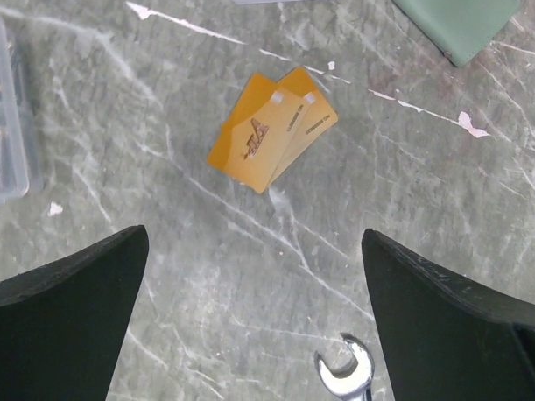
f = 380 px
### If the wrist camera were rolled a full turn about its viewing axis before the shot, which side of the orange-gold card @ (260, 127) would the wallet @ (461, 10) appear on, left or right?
right

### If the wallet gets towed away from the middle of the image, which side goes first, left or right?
right

